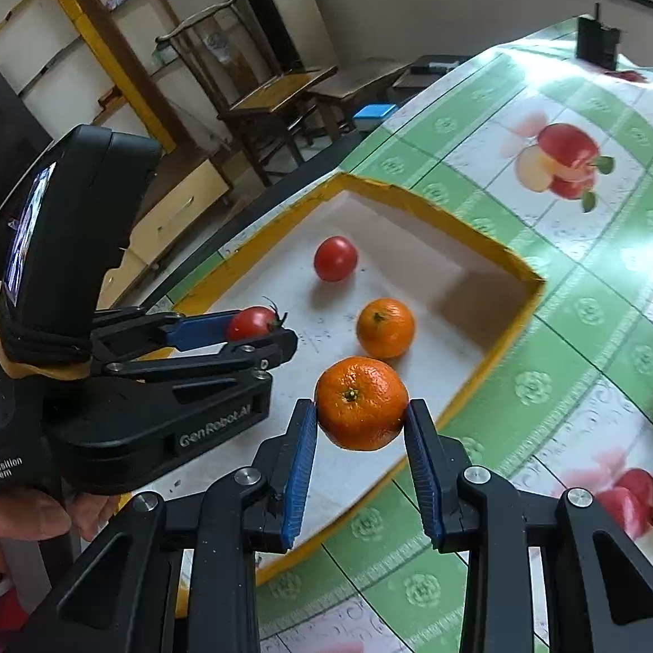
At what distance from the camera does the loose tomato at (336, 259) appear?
That's 23.4 cm.
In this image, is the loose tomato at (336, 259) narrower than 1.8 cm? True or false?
False
